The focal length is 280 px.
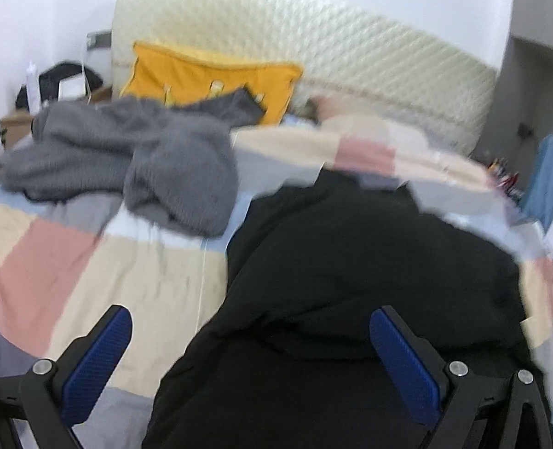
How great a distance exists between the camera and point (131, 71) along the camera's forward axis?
94.6 centimetres

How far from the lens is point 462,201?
2.240 feet

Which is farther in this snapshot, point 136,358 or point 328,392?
point 136,358

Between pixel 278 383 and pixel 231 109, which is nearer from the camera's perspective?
pixel 278 383

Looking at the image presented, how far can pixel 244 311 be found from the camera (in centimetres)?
24.9

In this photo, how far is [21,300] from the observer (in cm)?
26.4

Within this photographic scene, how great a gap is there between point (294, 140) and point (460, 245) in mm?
505

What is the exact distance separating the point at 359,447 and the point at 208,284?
0.921 feet

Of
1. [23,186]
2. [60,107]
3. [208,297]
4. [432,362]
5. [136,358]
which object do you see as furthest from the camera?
[60,107]

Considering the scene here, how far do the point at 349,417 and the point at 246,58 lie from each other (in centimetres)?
112.2

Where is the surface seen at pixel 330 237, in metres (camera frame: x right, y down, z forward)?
(0.052, 0.012, 0.273)

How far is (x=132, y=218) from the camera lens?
17.69 inches

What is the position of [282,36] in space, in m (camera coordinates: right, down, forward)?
(0.040, -0.721, 0.920)

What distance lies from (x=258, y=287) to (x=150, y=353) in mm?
154

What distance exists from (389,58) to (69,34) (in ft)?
4.984

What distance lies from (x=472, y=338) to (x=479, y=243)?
126 mm

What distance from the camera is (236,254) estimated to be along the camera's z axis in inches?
14.38

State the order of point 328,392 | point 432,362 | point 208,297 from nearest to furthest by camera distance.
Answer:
1. point 432,362
2. point 328,392
3. point 208,297

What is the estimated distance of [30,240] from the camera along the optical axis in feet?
1.149

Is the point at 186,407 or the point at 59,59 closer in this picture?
the point at 186,407

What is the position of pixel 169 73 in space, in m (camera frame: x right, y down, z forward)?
(-0.371, -0.547, 0.865)

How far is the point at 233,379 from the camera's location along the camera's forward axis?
0.244m

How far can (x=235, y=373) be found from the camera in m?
0.250
